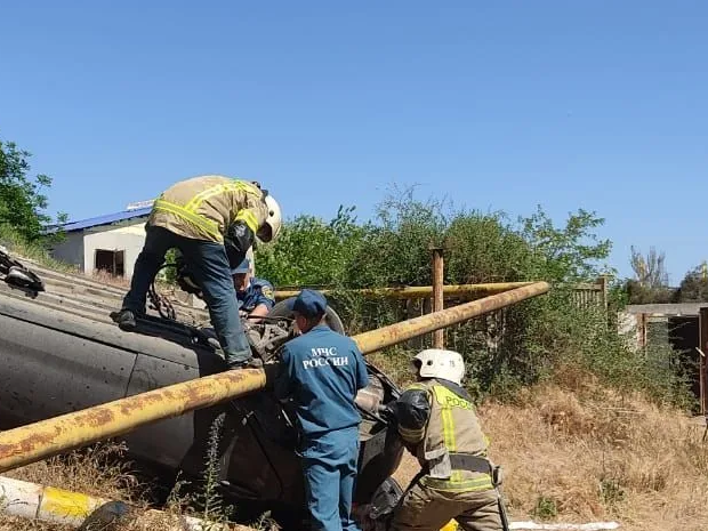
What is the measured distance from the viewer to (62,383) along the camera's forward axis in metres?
5.62

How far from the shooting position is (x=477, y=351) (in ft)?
37.3

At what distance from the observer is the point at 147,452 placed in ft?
18.2

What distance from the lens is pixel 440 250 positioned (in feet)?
33.0

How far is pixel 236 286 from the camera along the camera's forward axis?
7510 millimetres

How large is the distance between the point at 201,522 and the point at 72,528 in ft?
2.30

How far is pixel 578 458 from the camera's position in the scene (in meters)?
9.37

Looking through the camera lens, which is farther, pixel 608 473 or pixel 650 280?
pixel 650 280

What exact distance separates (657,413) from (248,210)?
23.4 feet

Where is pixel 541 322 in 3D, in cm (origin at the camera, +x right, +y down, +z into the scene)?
(215, 68, 1139)

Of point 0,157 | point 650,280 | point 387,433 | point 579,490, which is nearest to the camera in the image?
point 387,433

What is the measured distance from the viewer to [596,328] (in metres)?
12.0

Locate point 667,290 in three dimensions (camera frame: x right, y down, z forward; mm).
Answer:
(10833, 952, 34966)

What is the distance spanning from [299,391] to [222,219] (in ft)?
3.78

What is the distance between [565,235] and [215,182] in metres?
7.67

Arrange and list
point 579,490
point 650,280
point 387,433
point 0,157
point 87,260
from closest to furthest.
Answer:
point 387,433 → point 579,490 → point 0,157 → point 87,260 → point 650,280

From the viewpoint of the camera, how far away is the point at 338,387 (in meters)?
5.36

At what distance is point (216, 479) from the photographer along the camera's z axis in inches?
217

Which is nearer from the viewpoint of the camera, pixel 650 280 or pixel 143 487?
pixel 143 487

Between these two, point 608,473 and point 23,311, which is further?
point 608,473

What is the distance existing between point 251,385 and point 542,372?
21.9ft

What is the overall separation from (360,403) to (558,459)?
4.15m

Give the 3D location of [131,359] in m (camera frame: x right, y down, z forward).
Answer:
(-1.33, 0.56, 5.59)
